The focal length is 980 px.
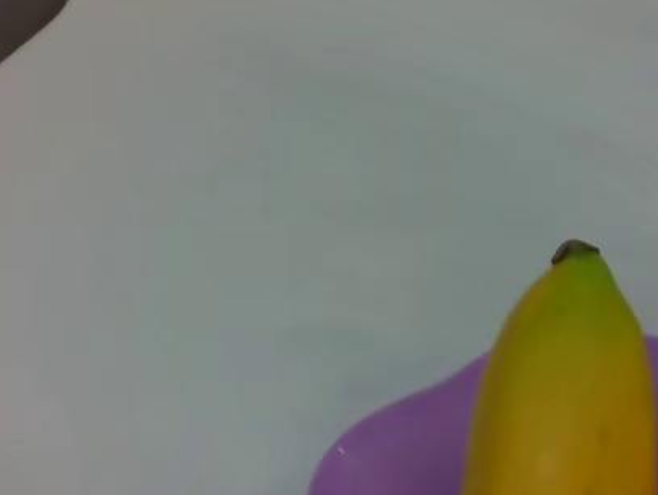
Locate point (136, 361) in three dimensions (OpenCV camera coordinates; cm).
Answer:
(-7.9, 4.7, 40.5)

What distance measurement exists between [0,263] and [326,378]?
170mm

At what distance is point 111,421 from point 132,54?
221 millimetres

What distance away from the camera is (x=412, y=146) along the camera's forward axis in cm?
45.3

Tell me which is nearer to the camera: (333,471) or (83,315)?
(333,471)

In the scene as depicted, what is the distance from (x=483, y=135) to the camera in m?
0.449

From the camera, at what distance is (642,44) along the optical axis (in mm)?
465

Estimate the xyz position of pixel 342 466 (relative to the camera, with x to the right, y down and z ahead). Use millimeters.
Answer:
(4, 71, 315)

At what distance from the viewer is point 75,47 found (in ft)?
1.774

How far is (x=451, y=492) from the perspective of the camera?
1.045 ft

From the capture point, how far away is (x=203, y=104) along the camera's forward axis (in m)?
0.495

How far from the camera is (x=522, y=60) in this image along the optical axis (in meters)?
0.473

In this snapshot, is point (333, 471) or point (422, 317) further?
point (422, 317)

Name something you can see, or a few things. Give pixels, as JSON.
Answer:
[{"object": "banana", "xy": [559, 482]}]

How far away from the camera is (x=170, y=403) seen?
39.0 centimetres

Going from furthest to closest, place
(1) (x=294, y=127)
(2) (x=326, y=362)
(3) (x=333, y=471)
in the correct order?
(1) (x=294, y=127) > (2) (x=326, y=362) > (3) (x=333, y=471)

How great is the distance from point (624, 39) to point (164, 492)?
0.292 metres

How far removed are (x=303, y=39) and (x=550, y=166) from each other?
0.500ft
